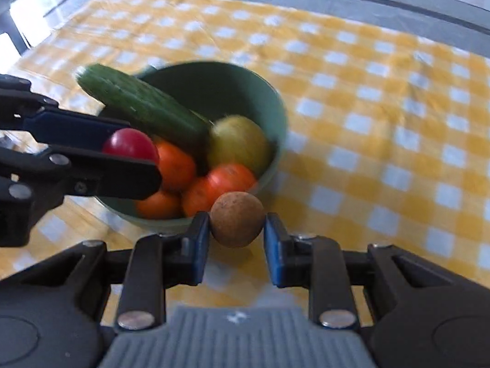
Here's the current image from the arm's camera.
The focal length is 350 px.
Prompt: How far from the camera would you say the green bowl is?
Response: 335 millimetres

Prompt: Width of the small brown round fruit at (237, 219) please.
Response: 25 millimetres

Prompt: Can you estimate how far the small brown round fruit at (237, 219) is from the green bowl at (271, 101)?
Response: 211 millimetres

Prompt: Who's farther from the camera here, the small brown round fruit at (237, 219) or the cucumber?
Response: the cucumber

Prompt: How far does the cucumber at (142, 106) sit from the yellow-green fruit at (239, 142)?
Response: 95 millimetres

